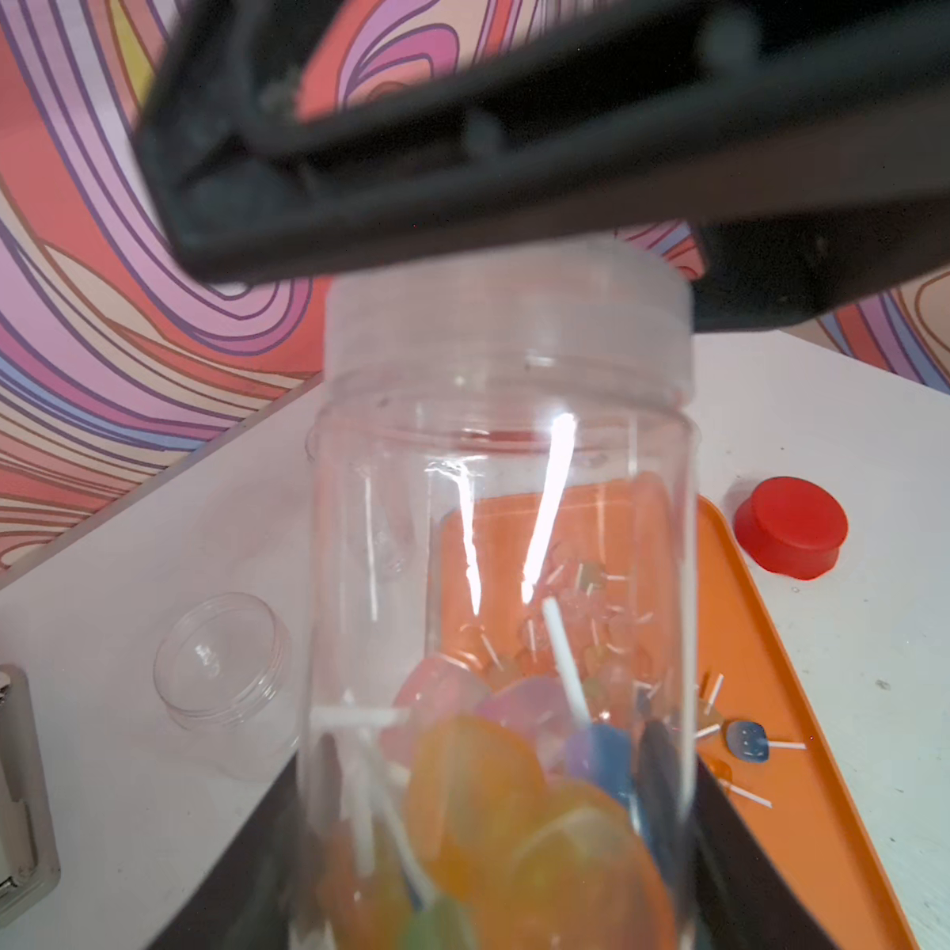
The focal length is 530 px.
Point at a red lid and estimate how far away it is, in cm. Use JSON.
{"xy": [789, 527], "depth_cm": 38.1}
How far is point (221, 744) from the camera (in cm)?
33.2
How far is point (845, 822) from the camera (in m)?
0.28
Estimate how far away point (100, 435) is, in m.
0.46
